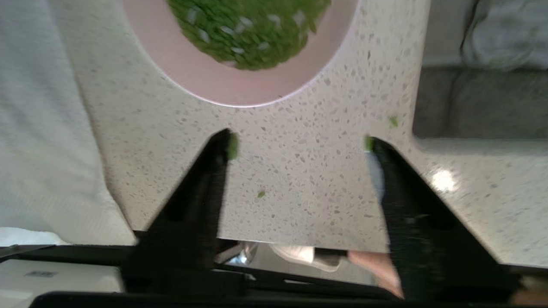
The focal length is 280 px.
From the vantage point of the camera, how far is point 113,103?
9.72 inches

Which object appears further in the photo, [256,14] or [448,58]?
[448,58]

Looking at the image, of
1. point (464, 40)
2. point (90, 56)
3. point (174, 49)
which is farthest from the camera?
point (464, 40)

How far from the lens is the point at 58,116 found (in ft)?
0.837

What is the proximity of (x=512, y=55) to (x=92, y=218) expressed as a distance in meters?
0.520

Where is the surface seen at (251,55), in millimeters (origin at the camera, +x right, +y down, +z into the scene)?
(-16, -70, 197)

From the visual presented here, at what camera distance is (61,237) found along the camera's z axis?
341mm

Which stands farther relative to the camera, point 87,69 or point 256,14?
point 87,69

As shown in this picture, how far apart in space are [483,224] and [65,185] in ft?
1.312

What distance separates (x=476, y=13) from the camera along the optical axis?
0.322m

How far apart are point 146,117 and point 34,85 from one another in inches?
3.95

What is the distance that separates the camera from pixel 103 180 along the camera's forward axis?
28.4cm

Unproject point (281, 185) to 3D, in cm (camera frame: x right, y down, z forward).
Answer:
(0.6, 2.9, 25.1)

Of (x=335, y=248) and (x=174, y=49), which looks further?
(x=335, y=248)

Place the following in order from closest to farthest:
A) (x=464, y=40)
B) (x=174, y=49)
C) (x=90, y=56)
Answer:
(x=174, y=49), (x=90, y=56), (x=464, y=40)

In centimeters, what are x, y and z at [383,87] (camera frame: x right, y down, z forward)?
(7.9, -4.8, 20.0)

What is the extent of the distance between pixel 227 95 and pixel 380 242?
7.31 inches

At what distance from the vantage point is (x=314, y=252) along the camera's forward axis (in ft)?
0.895

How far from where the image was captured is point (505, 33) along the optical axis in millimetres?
315

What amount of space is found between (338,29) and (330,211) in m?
0.152

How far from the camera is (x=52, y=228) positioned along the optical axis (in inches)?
13.19

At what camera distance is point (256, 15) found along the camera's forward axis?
0.184 meters

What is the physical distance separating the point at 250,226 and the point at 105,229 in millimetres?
178
